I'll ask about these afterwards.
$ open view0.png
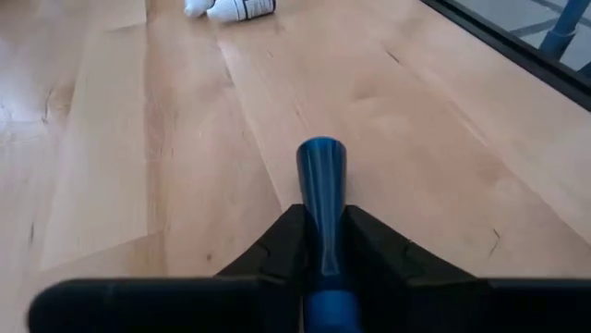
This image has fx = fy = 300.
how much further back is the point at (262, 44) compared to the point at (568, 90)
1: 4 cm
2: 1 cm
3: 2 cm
1

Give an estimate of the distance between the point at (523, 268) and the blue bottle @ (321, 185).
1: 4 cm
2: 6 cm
2

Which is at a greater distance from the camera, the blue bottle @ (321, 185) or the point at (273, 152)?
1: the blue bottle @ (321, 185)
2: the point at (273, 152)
2

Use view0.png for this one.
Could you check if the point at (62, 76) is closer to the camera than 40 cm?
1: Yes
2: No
1

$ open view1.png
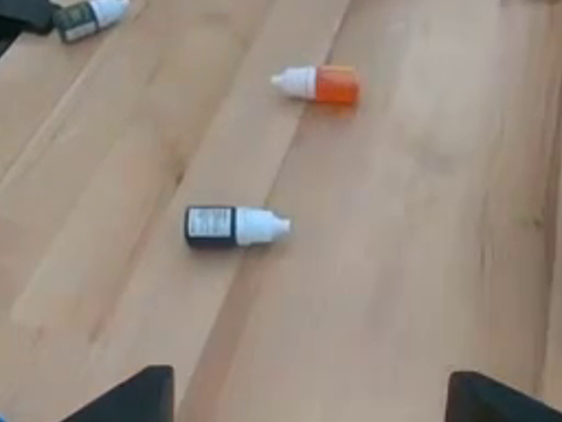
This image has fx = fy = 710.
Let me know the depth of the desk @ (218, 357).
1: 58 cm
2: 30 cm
2

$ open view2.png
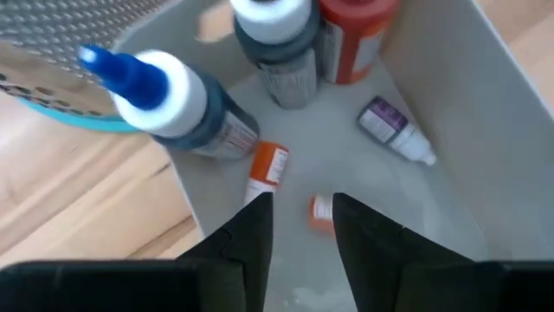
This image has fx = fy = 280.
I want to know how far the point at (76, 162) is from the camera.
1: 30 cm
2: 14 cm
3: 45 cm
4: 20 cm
4

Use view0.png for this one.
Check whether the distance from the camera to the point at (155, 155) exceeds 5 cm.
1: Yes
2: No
1

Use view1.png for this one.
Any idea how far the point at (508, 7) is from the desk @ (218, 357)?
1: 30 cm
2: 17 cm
1

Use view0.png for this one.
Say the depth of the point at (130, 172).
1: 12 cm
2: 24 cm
1

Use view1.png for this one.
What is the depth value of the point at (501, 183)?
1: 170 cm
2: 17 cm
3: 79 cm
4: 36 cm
4

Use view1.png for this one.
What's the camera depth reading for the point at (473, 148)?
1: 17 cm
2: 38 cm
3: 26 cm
2

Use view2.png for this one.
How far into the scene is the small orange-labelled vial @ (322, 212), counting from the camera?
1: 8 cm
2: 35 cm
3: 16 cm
3

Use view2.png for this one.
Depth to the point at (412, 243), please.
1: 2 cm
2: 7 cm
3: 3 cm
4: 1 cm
2

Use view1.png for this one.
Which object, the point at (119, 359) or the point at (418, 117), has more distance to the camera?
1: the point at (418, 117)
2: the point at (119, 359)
1

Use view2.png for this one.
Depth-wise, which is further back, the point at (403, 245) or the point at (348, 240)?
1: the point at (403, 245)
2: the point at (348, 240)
2

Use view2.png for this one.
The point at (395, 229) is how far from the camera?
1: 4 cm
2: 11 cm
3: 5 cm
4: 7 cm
4

